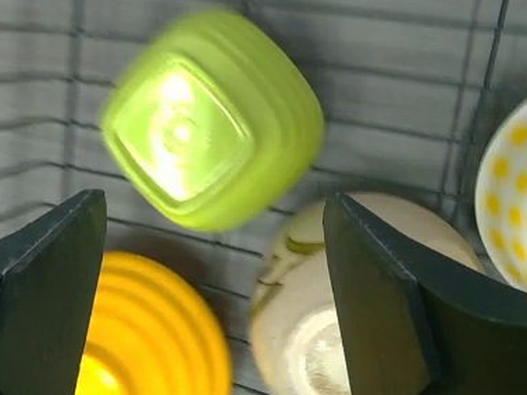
If something struck the orange-yellow ribbed bowl seen at (153,390) on its left as seen in the photo, would the orange-yellow ribbed bowl seen at (153,390) move toward the edge or the middle of the frame?
(a) the middle
(b) the edge
(a) the middle
If an object sitting exactly at the photo's centre swapped places with the orange-yellow ribbed bowl seen at (153,390), which way would that object move, left or right?
(a) right
(b) left
(b) left
